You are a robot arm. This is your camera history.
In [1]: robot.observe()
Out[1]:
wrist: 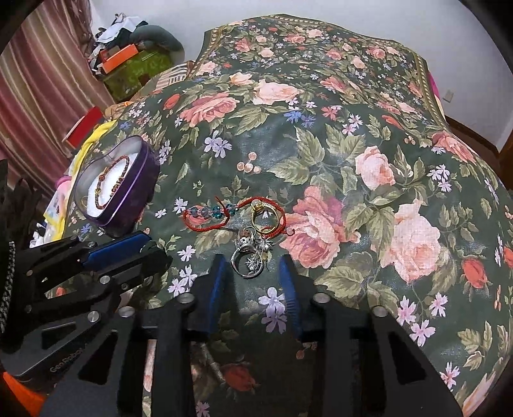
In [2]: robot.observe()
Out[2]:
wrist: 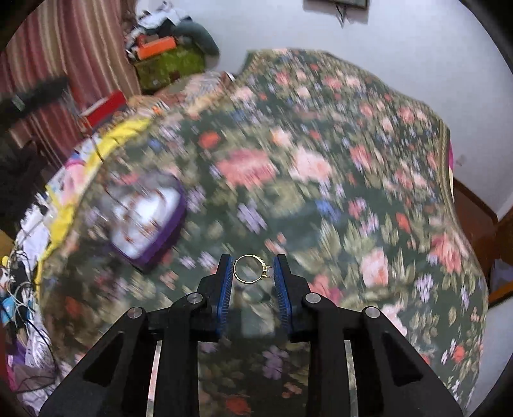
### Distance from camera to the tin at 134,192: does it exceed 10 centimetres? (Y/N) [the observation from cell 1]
Y.

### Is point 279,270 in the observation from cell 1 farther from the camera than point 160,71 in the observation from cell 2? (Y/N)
N.

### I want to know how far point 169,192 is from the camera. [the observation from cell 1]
About 17.1 centimetres.

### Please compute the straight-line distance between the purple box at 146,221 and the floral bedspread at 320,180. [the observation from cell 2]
About 18.9 centimetres.

